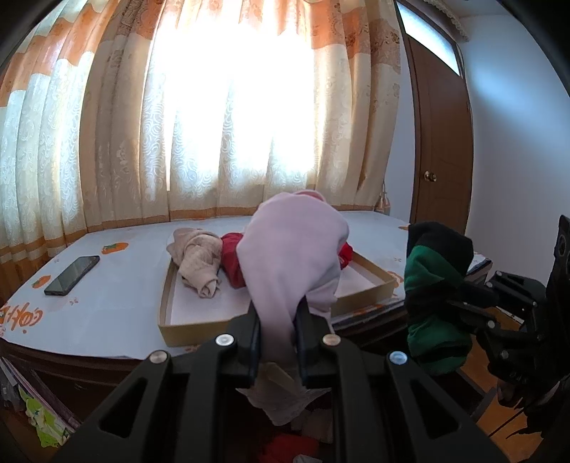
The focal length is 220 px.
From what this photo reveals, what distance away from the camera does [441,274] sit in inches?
4.87

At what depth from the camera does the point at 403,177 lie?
922 millimetres

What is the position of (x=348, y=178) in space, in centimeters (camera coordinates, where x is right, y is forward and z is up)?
(26.5, 77.0, 24.5)

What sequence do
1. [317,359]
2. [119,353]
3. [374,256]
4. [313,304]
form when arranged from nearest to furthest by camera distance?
[317,359] < [313,304] < [119,353] < [374,256]

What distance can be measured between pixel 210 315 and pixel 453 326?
24.6cm

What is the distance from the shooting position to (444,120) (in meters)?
0.884

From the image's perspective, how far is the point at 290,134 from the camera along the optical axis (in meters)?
0.657

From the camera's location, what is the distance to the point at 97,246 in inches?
16.85

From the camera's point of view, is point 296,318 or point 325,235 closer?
point 296,318

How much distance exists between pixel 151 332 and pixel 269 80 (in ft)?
2.401

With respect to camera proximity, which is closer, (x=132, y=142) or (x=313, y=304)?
(x=313, y=304)

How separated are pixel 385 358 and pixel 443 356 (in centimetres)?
9.9

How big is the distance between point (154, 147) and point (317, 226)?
0.627 metres

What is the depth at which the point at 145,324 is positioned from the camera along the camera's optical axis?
212 millimetres

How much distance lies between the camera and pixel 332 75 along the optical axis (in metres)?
0.589

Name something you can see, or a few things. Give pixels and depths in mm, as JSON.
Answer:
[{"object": "cardboard tray", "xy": [185, 331], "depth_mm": 184}]

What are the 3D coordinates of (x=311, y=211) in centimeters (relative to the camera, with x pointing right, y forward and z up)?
(1.9, 12.3, 1.8)

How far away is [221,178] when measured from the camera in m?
0.645
